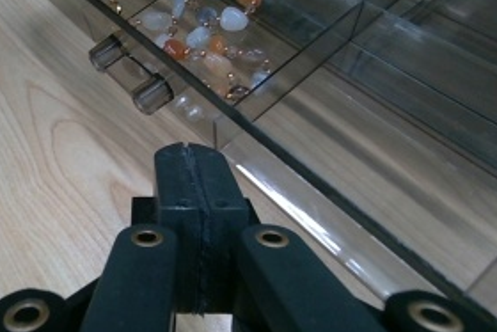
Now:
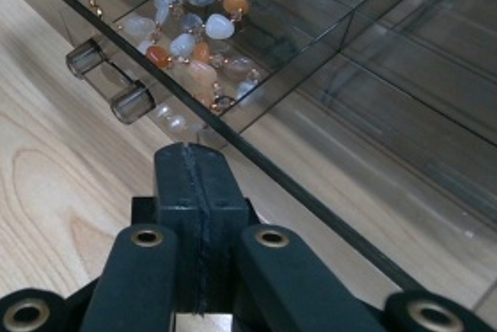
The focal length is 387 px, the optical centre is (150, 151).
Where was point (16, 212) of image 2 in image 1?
[57, 176]
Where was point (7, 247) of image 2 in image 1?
[50, 208]
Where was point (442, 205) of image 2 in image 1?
[468, 170]
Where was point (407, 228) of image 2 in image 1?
[434, 191]
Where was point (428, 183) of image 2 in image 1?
[454, 151]
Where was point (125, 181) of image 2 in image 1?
hidden
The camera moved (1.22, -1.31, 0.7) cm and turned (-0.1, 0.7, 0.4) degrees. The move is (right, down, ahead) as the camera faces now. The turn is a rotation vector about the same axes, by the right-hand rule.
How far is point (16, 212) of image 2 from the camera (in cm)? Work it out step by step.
Same point in image 1: (57, 176)
Lens distortion: small
Without the rotation = (57, 176) rotated by (0.1, -0.7, -0.4) degrees = (52, 176)
Shift in x = 52 - 16 = 36 px
Pixels from centre = 52 - 150 = -98 px
Depth = (focal length * move right - pixels from centre * move ahead) / shift = (387 * 1.22 - (-98) * 0.7) / 36 = (472.14 - (-68.6)) / 36 = 540.74 / 36 = 15.0 cm
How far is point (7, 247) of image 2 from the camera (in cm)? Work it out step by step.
Same point in image 1: (50, 208)
Lens distortion: small
Without the rotation = (50, 208) rotated by (0.1, -0.7, -0.4) degrees = (45, 208)
Shift in y = 208 - 247 = -39 px
Pixels from centre = 208 - 151 = 57 px
Depth = (focal length * move down - pixels from centre * move ahead) / shift = (387 * (-1.31) - 57 * 0.7) / (-39) = (-506.97 - 39.9) / (-39) = -546.87 / (-39) = 14.0 cm
